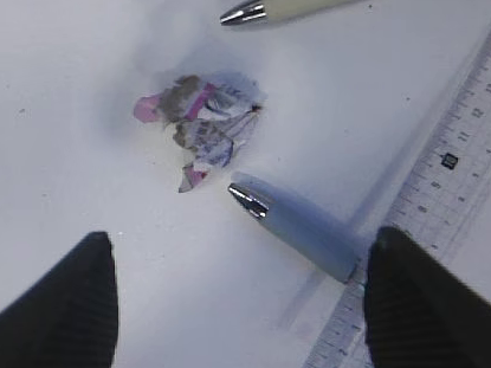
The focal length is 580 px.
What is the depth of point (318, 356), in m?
0.227
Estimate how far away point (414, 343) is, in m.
0.092
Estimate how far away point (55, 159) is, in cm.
22.3
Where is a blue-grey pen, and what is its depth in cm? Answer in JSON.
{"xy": [294, 224], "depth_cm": 21.4}
